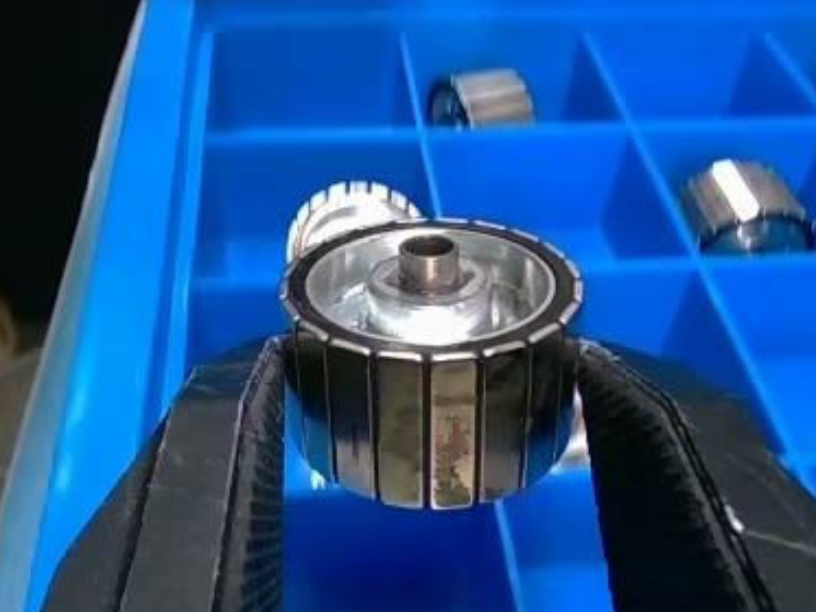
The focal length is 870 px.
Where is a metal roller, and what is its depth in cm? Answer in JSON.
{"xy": [742, 210], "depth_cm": 20.4}
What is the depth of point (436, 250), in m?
0.107
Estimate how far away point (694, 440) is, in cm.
7.3
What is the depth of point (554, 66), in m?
0.257
